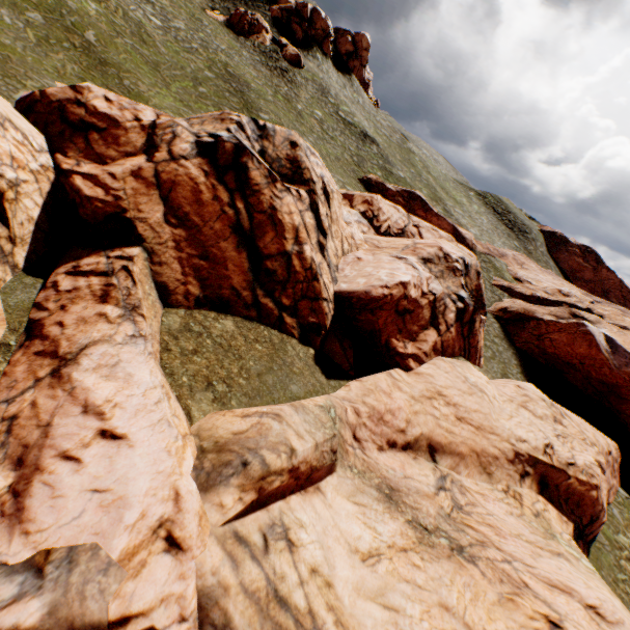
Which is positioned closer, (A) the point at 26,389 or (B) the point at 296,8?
(A) the point at 26,389

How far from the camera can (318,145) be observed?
131ft

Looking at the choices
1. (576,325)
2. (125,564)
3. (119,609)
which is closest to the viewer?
(119,609)

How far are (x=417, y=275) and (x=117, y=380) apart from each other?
16.9 m

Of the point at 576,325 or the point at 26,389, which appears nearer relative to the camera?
the point at 26,389

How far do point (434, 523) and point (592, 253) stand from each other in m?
76.2

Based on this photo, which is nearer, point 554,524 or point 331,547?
point 331,547

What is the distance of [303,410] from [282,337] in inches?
194

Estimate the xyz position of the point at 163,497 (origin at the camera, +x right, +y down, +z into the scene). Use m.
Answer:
(-3.89, 4.71, 8.56)

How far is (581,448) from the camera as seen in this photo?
19.2 metres

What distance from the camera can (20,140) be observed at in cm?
1269

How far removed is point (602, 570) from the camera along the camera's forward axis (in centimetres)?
1798

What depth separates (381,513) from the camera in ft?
40.2

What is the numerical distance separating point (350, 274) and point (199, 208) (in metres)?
10.2

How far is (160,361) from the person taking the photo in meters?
13.3

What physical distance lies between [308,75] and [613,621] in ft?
203

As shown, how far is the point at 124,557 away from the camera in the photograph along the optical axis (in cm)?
745

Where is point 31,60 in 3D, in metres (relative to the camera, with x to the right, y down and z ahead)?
(-17.11, -15.35, 20.46)

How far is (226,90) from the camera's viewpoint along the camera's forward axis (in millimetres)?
34776

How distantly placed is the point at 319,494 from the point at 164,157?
51.7ft

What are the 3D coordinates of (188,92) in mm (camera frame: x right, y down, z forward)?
(-11358, -19933, 30186)

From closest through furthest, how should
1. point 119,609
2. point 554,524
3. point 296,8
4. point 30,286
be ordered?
1. point 119,609
2. point 30,286
3. point 554,524
4. point 296,8

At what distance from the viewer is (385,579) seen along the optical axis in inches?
395
